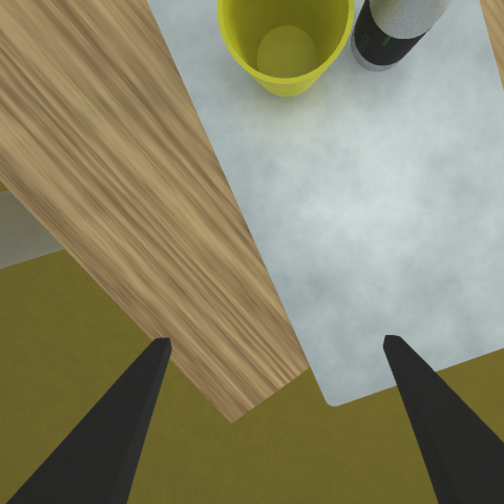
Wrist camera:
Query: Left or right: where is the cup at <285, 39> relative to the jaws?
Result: Right
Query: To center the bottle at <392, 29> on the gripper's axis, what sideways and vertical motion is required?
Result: Right: 70 mm, up: 86 mm
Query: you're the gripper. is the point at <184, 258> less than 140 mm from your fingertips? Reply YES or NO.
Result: NO
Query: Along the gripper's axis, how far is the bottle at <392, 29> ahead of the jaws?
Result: 155 mm
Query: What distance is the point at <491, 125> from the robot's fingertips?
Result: 269 mm
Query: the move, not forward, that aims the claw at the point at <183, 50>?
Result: Left: 68 mm, up: 75 mm
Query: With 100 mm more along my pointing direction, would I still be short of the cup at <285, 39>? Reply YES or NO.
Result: YES
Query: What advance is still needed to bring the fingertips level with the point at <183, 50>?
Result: 235 mm
